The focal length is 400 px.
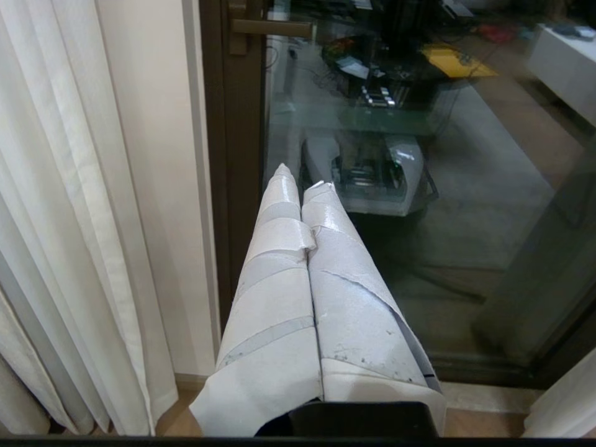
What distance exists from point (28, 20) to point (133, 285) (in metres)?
0.47

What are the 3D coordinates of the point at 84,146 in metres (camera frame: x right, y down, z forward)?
(-0.294, -0.105, 0.528)

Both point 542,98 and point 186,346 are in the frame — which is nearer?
point 542,98

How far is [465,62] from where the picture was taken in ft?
2.25

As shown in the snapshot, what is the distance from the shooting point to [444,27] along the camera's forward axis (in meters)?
0.65

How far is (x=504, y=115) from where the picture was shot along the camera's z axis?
2.456 ft

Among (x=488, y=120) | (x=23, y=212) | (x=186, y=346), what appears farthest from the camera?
(x=186, y=346)

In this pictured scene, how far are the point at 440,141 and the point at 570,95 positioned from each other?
21.7 cm

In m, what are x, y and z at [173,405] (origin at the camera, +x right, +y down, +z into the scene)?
(-0.371, 0.543, 1.153)

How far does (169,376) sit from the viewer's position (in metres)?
1.06

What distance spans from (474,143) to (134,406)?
948 millimetres

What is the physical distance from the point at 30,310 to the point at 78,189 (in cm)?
29.7

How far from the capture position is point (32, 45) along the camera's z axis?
433 millimetres

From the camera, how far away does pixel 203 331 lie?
3.303 feet

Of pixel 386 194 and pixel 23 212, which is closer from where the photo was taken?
pixel 23 212

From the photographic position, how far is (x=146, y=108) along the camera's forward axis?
61.0cm

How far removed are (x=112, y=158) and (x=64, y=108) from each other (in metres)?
0.12

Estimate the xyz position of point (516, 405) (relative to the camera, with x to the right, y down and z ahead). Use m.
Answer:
(0.653, 0.550, 1.241)

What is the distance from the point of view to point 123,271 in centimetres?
67.6

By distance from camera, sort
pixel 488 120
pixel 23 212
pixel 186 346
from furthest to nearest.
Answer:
pixel 186 346 > pixel 488 120 > pixel 23 212

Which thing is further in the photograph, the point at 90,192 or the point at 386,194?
the point at 386,194

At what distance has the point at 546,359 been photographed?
1223 millimetres

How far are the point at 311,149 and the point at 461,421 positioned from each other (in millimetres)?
936
